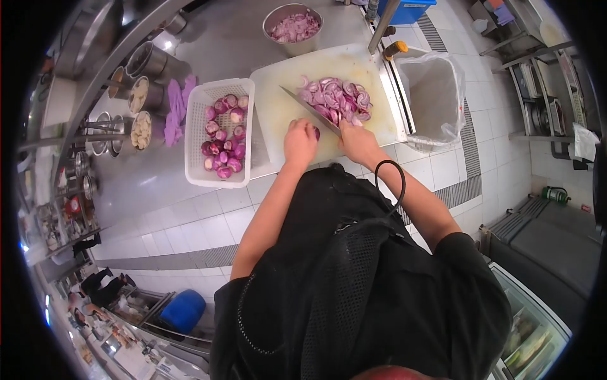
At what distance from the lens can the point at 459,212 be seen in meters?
1.367

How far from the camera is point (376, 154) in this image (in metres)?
0.417

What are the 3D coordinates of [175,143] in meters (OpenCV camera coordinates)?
(-0.521, -0.162, 0.589)

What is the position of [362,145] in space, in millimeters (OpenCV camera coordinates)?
(110, -91, 417)

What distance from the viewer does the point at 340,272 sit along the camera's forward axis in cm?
16.7

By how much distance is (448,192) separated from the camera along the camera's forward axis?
4.436ft

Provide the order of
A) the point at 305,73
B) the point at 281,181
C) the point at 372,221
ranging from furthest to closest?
the point at 305,73 > the point at 281,181 > the point at 372,221

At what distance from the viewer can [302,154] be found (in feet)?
1.478

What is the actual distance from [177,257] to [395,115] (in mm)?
2241

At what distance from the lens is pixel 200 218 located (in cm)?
152.1

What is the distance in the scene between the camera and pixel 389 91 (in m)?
0.530

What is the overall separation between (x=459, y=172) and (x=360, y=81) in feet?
4.466

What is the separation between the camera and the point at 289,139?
0.460 metres

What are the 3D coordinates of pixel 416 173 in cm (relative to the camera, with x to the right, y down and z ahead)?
(80.5, -9.6, 134.9)

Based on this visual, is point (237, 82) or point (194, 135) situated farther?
point (194, 135)

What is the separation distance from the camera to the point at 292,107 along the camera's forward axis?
52.9 cm

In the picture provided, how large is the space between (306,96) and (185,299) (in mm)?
2104

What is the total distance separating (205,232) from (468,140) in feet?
8.194

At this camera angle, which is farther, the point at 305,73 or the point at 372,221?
the point at 305,73

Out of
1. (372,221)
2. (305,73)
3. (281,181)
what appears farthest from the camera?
(305,73)

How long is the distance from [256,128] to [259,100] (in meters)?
0.087

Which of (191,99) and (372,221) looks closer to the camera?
(372,221)

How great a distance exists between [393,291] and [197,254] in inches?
78.31
